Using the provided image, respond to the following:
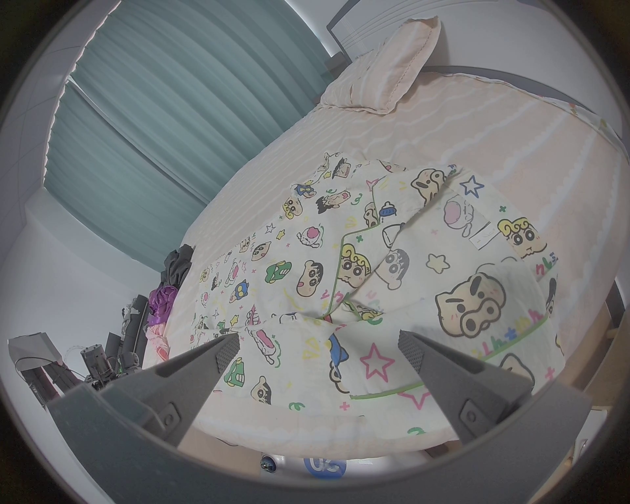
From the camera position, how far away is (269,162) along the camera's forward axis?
2.368 feet

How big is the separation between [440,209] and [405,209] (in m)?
0.044

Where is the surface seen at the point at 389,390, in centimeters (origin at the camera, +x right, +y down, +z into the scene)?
(5.3, 9.7, 9.3)

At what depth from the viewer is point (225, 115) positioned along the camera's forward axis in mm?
1058

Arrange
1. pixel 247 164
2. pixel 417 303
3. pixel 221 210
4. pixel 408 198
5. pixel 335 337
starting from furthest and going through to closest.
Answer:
1. pixel 247 164
2. pixel 221 210
3. pixel 408 198
4. pixel 335 337
5. pixel 417 303

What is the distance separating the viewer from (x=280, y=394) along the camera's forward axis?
0.145m

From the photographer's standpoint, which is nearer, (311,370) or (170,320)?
(311,370)

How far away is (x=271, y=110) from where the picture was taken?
1.125 metres

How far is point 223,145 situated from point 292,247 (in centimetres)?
152.7

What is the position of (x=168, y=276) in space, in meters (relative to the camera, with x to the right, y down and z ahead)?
(-0.654, 0.109, 0.609)

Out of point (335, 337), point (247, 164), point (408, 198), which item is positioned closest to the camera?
point (335, 337)

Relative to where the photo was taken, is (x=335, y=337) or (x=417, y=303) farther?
(x=335, y=337)

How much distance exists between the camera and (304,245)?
26.0cm

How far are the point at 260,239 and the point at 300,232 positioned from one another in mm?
112

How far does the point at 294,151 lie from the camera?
22.52 inches

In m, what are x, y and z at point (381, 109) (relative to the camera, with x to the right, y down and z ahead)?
(0.186, -0.395, 0.365)

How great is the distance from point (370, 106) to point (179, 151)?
1.630 m

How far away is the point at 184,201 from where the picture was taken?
145.2 centimetres

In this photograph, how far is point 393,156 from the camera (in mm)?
244

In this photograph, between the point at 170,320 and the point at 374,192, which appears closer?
the point at 374,192

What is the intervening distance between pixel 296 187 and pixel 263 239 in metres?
0.125

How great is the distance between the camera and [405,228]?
17.0 centimetres

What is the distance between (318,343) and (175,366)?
0.429ft
